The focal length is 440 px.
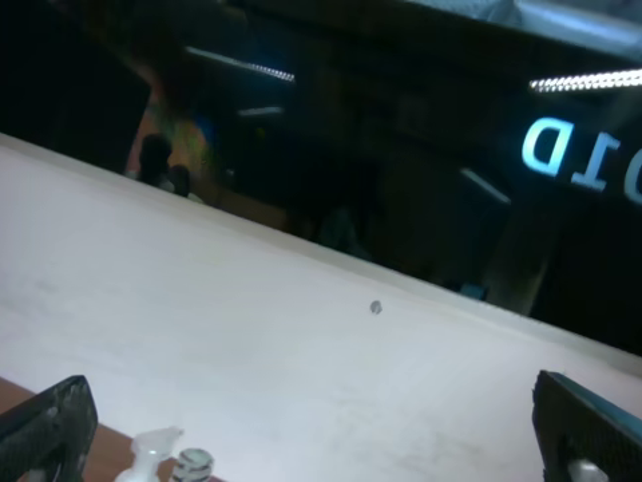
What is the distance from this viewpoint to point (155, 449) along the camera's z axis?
0.38m

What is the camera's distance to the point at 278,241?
0.68m

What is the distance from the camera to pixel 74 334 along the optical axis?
70.1cm

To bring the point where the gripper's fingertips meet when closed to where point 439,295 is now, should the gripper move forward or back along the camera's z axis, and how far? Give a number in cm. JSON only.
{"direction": "forward", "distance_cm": 55.4}

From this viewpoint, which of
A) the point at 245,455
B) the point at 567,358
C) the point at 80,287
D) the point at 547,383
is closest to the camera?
the point at 547,383

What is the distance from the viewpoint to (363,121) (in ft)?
2.24

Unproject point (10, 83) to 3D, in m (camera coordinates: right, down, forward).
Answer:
(-0.558, -0.282, 0.748)

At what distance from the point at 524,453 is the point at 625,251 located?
1.068 feet

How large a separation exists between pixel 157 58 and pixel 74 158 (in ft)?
0.73

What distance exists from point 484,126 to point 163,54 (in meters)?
0.54

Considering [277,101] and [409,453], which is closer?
[409,453]

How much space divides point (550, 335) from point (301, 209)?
40.7 centimetres

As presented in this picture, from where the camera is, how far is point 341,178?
2.239 feet

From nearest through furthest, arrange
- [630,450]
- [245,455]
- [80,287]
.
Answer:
[630,450], [245,455], [80,287]

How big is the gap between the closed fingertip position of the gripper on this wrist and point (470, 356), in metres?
0.59

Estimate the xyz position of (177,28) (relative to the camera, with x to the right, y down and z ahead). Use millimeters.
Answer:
(-244, -359, 720)

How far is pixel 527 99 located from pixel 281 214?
16.26 inches

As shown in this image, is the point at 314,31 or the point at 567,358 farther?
the point at 314,31

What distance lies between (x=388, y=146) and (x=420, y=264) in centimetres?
18.8

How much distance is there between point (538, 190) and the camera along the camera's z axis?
66.0 cm

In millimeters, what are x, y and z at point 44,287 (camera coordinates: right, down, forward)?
(-468, 78, 711)

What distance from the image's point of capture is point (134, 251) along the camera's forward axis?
698mm

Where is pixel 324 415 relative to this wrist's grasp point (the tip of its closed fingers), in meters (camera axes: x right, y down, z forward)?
(0.008, 0.226, 0.553)

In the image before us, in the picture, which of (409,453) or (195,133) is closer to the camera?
(409,453)

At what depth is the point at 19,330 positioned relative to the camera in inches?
28.01

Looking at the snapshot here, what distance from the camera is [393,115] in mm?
680

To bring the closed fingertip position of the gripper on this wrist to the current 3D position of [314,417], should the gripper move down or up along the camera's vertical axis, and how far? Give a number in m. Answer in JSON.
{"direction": "down", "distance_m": 0.229}
